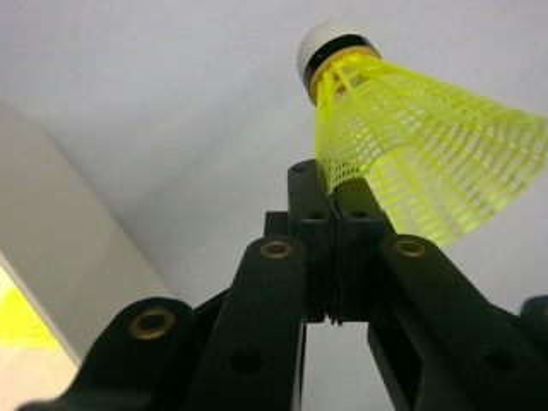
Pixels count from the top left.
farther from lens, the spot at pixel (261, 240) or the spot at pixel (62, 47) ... the spot at pixel (62, 47)
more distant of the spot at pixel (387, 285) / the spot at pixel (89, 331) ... the spot at pixel (89, 331)
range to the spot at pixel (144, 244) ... 0.243 m
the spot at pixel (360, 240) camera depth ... 0.085 m
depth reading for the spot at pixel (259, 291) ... 0.067 m
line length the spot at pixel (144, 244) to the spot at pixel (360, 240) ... 0.189 m
